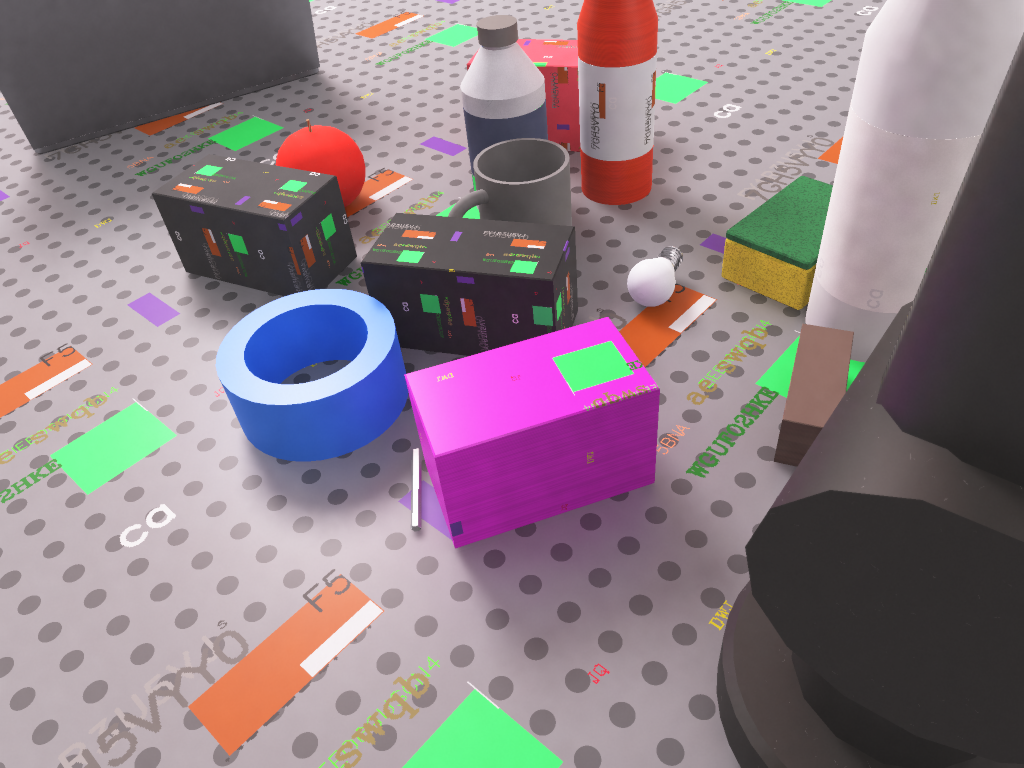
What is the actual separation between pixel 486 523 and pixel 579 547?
0.05 metres

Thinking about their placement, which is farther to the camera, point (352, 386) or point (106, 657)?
point (352, 386)

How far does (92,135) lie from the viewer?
847 millimetres

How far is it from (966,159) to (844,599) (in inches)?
11.25

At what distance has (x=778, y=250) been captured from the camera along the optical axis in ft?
1.73

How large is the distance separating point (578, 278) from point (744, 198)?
0.564 feet

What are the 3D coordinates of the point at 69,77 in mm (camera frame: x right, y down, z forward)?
(-441, -305, 790)

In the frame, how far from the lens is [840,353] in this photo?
0.46 metres

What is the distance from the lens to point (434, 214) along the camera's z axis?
2.221ft

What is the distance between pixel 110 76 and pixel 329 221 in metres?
0.40

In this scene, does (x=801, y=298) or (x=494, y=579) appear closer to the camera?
(x=494, y=579)

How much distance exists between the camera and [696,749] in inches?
13.25

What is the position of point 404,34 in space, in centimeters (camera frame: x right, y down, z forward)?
(-13.7, -44.4, 100.8)

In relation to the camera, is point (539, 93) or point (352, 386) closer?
point (352, 386)

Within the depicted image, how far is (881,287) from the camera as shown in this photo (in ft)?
1.51

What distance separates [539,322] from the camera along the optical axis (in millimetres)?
498

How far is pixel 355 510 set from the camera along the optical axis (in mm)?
447
